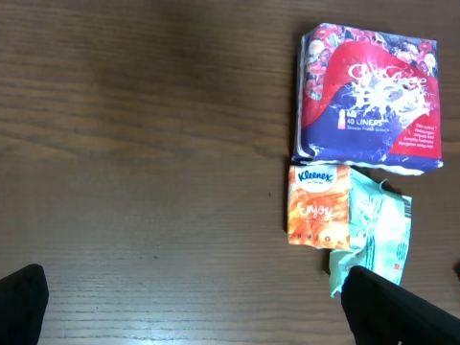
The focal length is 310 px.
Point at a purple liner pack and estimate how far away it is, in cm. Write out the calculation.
Position in the image: (368, 105)
Edge pixels: (298, 95), (439, 103)
Apparent span = √((439 − 298)² + (103 − 95)²) = 141 px
Real span ≈ 12.6 cm
Depth = focal length × real span ÷ apparent span = 310 × 12.6 ÷ 141 = 27.7 cm
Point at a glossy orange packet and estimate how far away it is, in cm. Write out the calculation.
Position in the image: (319, 182)
Edge pixels: (317, 247), (320, 165)
Apparent span = √((320 − 317)² + (247 − 165)²) = 82 px
Real span ≈ 7.4 cm
Depth = focal length × real span ÷ apparent span = 310 × 7.4 ÷ 82 = 28.0 cm
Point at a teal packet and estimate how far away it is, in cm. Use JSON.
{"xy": [380, 209], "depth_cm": 28.5}
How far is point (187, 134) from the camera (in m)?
0.299
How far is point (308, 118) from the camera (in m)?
0.271
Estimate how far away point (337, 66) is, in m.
0.265
